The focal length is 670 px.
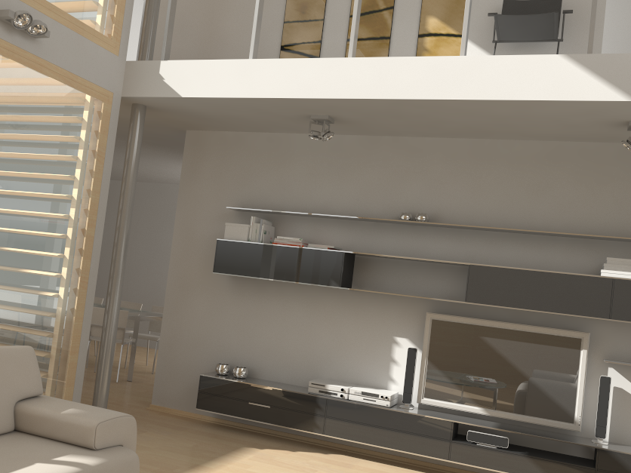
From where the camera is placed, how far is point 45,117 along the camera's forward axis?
4707 mm

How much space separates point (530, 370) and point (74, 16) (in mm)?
4305

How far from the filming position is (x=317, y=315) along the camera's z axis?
230 inches

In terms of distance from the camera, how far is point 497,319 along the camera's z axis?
5325 millimetres

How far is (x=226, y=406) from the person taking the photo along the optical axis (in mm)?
5727

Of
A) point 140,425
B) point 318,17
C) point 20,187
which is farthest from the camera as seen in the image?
point 318,17

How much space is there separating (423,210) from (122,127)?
317 centimetres

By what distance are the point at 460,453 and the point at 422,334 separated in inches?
38.5

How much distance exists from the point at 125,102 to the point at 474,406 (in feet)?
12.4

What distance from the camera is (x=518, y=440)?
5.18 metres

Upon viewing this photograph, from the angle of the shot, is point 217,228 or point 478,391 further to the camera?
point 217,228

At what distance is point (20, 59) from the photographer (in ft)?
14.6

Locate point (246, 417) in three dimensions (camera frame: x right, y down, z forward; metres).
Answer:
(-0.59, 1.54, 5.65)

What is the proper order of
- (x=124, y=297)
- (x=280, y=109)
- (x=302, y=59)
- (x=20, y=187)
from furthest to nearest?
(x=124, y=297) > (x=280, y=109) > (x=302, y=59) > (x=20, y=187)

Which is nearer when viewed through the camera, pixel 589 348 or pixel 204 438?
pixel 589 348

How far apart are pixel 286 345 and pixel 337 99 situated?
2.28m

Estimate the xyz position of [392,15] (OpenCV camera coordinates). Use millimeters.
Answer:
(669, -1933, 5885)

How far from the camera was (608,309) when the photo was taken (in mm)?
4783

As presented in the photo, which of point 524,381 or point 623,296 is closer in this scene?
point 623,296

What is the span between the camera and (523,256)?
17.4ft

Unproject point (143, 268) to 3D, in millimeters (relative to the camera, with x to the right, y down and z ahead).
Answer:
(-2846, 523, 10992)

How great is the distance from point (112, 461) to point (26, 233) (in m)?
2.07

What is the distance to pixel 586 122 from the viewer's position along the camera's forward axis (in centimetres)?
470
